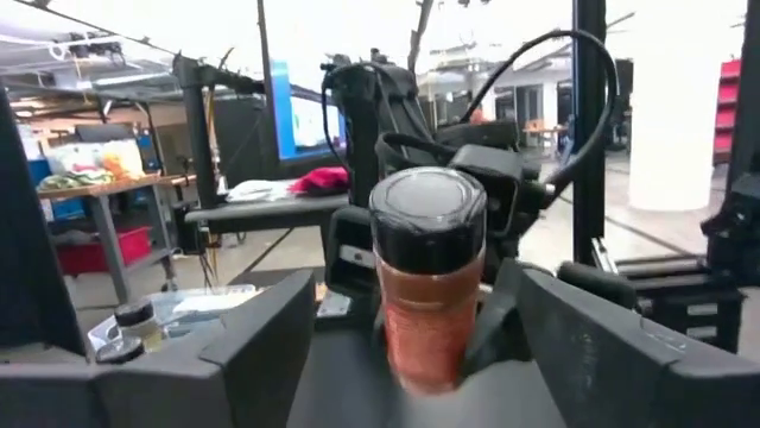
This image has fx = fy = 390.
How far should the end effector advance along its axis to be level with the jar located at (429, 291)? -> 3 centimeters
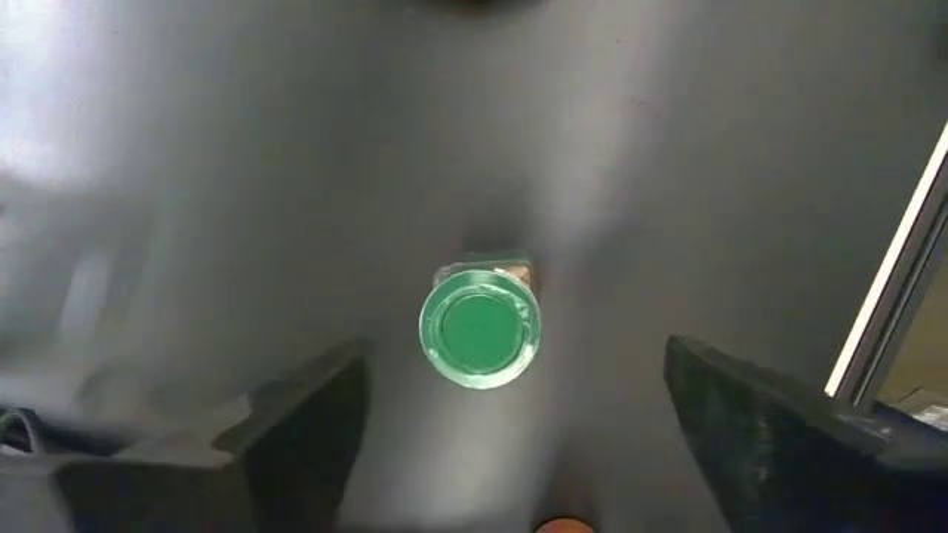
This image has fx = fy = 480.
How far should the end effector advance along its axis to be level with the green-lidded spice jar located at (480, 326)? -> 6 centimeters
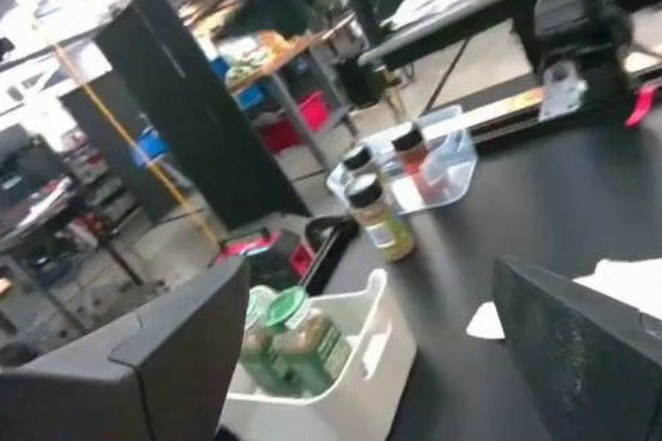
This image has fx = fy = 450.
How far should the end effector advance along its axis to be level with the green-lidded jars located at (286, 330)? -> 21 centimeters
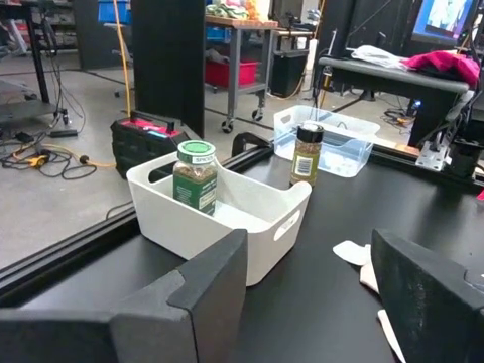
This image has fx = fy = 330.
How far should the end effector advance along its axis to be level with the green-lidded jar located at (196, 173)? -> 27 centimeters
